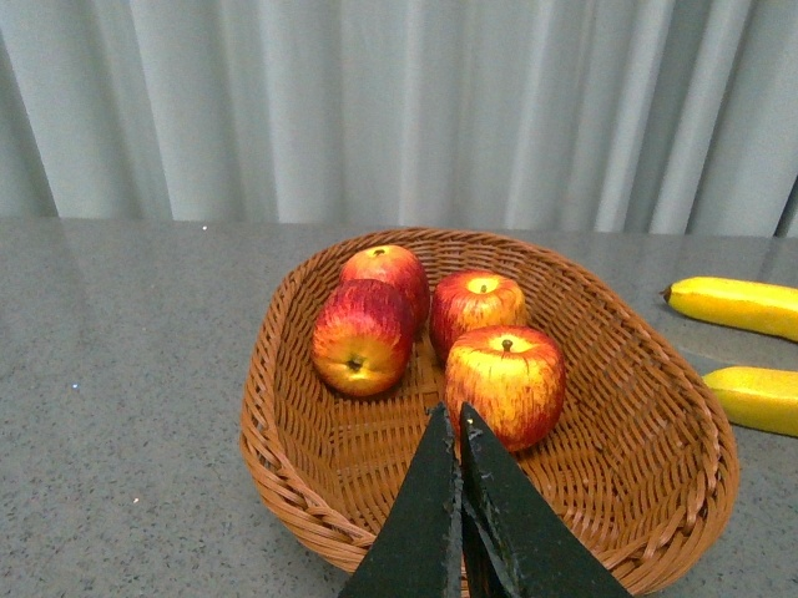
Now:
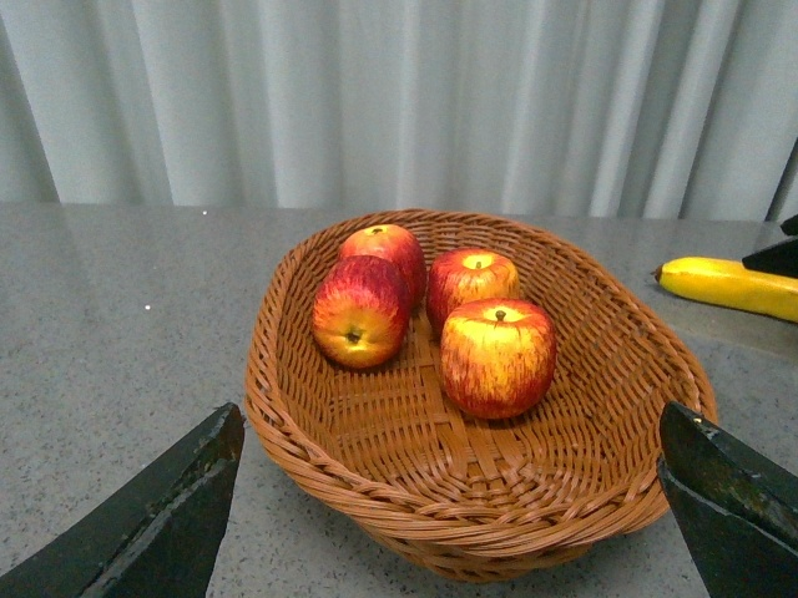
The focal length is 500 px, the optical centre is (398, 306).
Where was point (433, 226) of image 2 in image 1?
[436, 245]
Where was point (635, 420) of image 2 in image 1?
[648, 456]
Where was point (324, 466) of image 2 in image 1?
[323, 516]
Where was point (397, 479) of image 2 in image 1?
hidden
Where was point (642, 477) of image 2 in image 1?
[662, 530]
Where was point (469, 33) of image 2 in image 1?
[472, 46]
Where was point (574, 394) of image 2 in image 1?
[583, 424]
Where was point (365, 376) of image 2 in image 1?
[367, 405]
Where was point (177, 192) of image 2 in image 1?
[177, 206]
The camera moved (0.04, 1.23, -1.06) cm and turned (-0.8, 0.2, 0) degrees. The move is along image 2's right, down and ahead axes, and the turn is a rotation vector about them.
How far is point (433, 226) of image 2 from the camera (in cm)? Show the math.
Match in image 1: (436, 245)
Lens distortion: small
Corrected for the turn = (436, 245) rotated by (0.8, -0.2, 0) degrees = (434, 238)
Disparity in y = 238 − 226 = 12 px
Pixels from centre = 238 − 306 = -68 px
Depth = (focal length × move down − pixels from centre × move ahead) ÷ disparity = (500 × 1.23 − (-68) × (-1.06)) ÷ 12 = (615 − 72.08) ÷ 12 = 542.92 ÷ 12 = 45.2 cm
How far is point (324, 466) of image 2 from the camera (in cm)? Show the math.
Match in image 1: (323, 516)
Lens distortion: small
Corrected for the turn = (323, 516) rotated by (0.8, -0.2, 0) degrees = (322, 508)
Disparity in y = 508 − 466 = 42 px
Pixels from centre = 508 − 306 = 202 px
Depth = (focal length × move down − pixels from centre × move ahead) ÷ disparity = (500 × 1.23 − 202 × (-1.06)) ÷ 42 = (615 − (-214.12)) ÷ 42 = 829.12 ÷ 42 = 19.7 cm
